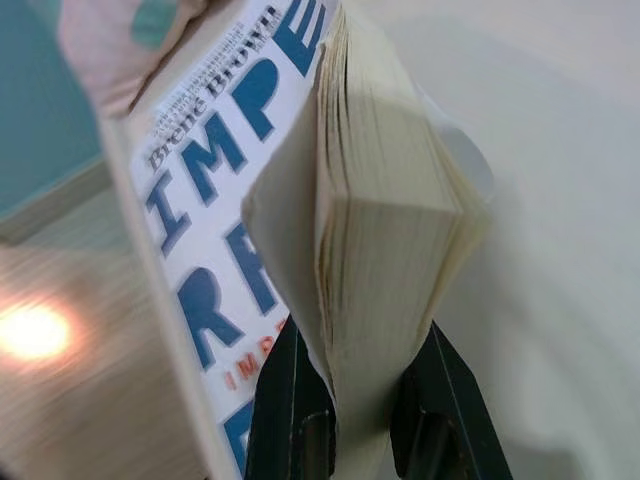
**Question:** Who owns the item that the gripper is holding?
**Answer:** The photo can't tell us who owns it.

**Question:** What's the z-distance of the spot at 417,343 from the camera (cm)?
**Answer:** 6.8

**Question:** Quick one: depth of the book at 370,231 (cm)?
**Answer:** 6.0

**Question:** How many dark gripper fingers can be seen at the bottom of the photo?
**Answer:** Two fingers

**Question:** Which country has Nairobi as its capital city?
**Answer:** Kenya

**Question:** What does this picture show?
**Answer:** A black two-fingered gripper holds the pages of a paperback with large blue letters on its white cover, over a pale surface with a patterned fabric item at the top left.

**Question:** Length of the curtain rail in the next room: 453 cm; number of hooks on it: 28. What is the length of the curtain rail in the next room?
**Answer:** 453 cm

